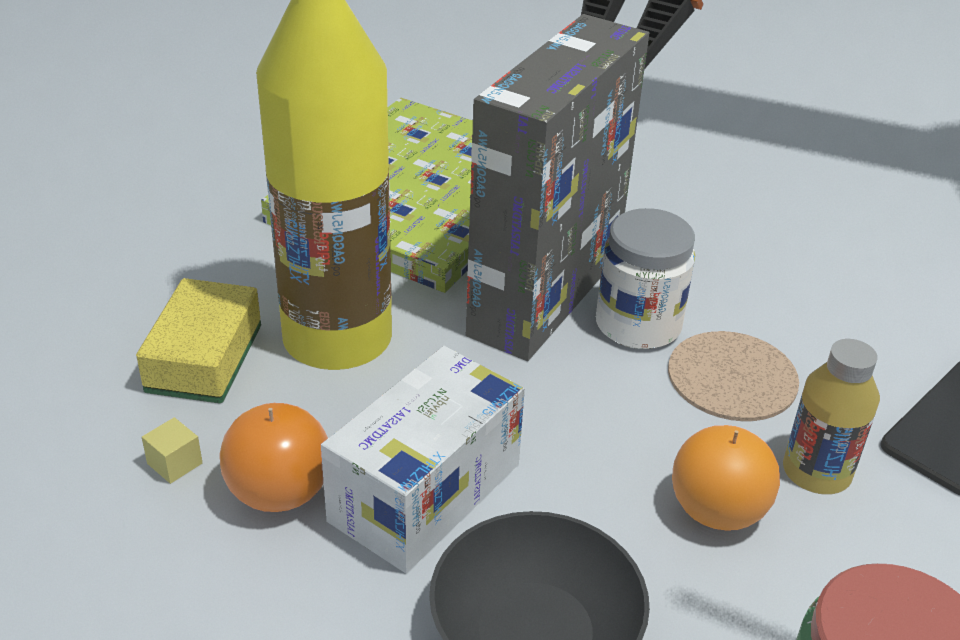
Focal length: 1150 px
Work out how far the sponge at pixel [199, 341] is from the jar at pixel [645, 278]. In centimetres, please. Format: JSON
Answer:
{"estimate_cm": 34}
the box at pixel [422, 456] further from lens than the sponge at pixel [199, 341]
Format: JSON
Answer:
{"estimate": false}
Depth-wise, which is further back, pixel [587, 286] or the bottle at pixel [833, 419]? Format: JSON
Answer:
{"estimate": "pixel [587, 286]"}
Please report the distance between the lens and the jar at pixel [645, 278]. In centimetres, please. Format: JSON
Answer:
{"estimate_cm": 87}
